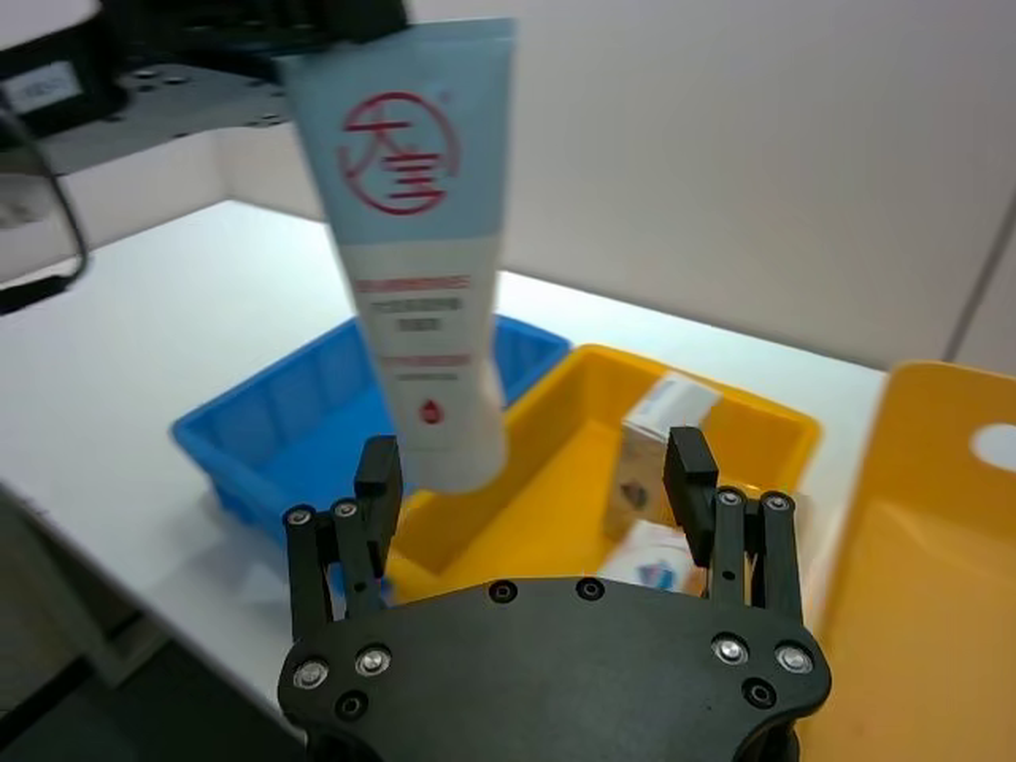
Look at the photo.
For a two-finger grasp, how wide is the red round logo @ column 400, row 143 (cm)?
Just about 4 cm.
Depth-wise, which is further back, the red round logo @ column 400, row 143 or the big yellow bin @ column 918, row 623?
The big yellow bin is further.
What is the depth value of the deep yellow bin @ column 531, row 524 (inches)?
That's 17 in.
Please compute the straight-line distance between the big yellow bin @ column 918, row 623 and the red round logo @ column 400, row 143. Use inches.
Approximately 15 in.
